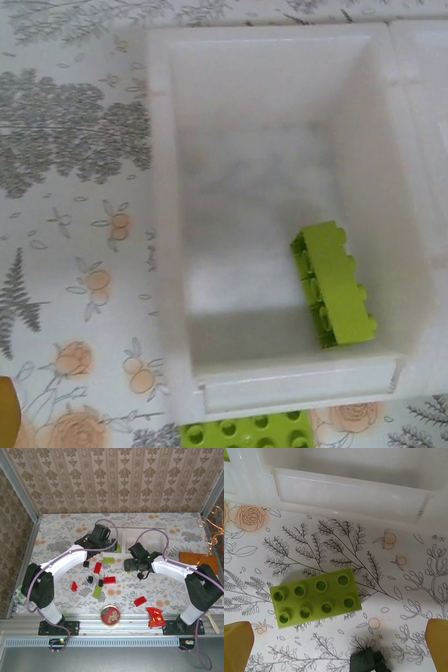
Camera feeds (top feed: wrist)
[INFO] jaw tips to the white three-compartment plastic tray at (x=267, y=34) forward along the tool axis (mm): 161
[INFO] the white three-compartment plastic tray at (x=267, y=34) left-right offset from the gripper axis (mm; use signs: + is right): 18
